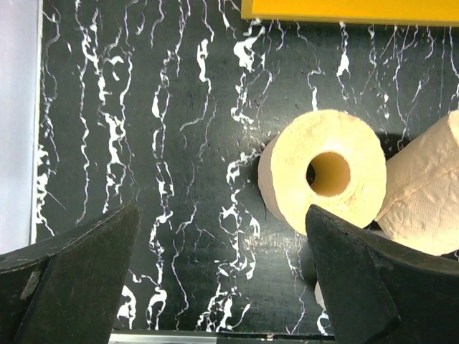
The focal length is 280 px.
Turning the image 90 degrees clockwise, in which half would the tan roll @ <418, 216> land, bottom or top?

bottom

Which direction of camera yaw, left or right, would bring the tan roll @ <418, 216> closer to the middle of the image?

right

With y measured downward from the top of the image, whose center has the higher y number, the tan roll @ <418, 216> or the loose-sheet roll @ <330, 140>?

the tan roll

